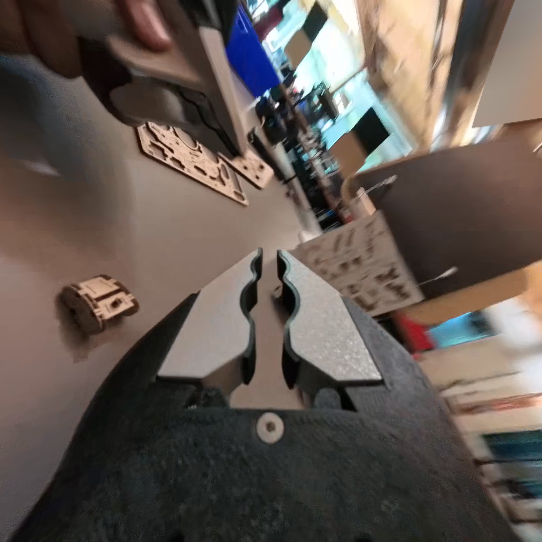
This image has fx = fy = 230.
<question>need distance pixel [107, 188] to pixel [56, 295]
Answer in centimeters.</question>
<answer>Approximately 8.7 centimeters.</answer>
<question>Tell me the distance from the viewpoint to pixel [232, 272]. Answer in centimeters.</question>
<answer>About 10.9 centimeters.</answer>
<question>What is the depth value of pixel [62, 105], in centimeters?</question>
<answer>About 15.8 centimeters from the camera.</answer>
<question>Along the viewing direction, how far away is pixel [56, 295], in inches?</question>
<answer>It's 4.4 inches away.</answer>
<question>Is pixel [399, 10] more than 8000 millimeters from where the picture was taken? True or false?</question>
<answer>False.</answer>
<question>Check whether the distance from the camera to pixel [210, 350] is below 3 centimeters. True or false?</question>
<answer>False.</answer>
